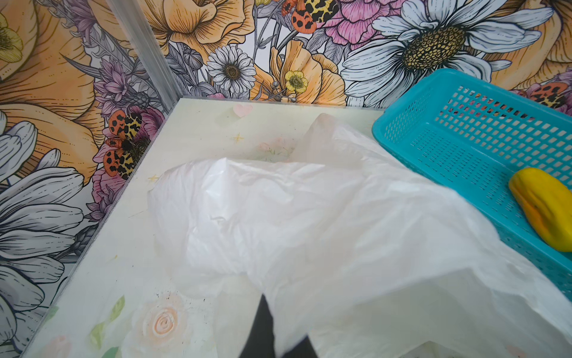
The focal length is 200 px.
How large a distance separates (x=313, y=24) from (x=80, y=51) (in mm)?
436

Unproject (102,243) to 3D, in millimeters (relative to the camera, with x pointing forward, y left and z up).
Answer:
(360, 315, -119)

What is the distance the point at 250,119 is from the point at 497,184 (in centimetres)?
52.4

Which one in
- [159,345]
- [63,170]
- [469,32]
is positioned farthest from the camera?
[469,32]

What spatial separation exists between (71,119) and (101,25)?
0.183 meters

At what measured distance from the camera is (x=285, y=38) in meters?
0.441

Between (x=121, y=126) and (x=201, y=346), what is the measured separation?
0.441 m

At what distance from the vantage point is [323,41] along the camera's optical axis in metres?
0.433

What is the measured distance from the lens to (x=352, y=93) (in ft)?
1.692

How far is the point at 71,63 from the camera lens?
1.134ft

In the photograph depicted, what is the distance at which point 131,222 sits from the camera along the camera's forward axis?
378 millimetres

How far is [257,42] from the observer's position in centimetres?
45.6

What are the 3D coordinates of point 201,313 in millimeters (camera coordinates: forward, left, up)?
(298, 114, -195)

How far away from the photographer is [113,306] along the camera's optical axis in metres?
0.308

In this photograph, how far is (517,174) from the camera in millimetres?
353

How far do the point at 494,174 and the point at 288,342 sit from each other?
1.754 feet

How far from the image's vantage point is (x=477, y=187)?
14.89 inches

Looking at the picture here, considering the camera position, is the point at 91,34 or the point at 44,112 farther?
the point at 91,34

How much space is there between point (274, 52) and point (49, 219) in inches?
20.51

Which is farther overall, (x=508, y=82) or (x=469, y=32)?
(x=508, y=82)

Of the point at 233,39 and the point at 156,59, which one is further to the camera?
the point at 156,59

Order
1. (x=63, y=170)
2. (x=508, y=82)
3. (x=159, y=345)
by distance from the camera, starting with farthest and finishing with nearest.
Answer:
(x=508, y=82) → (x=63, y=170) → (x=159, y=345)

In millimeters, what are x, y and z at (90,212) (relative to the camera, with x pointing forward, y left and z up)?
(406, 379, -77)
